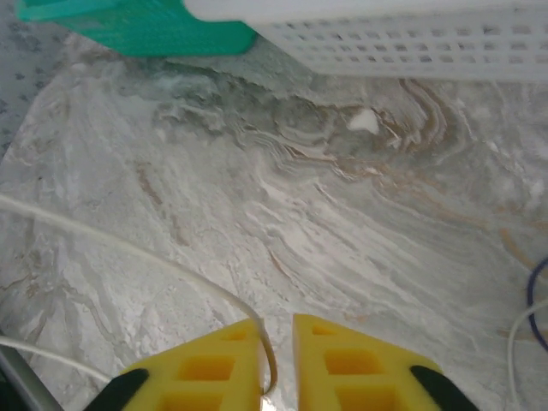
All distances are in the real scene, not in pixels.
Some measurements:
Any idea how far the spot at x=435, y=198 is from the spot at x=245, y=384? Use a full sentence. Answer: Measured point to point, the spot at x=435, y=198 and the spot at x=245, y=384 are 16.5 cm apart.
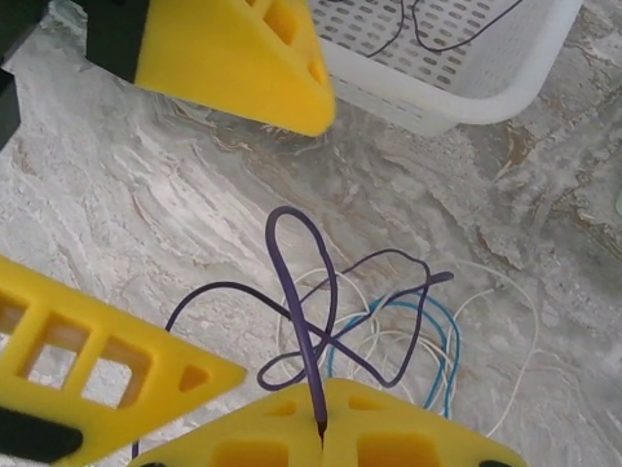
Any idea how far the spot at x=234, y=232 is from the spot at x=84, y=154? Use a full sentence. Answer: Measured point to point, the spot at x=234, y=232 and the spot at x=84, y=154 are 12.7 cm apart.
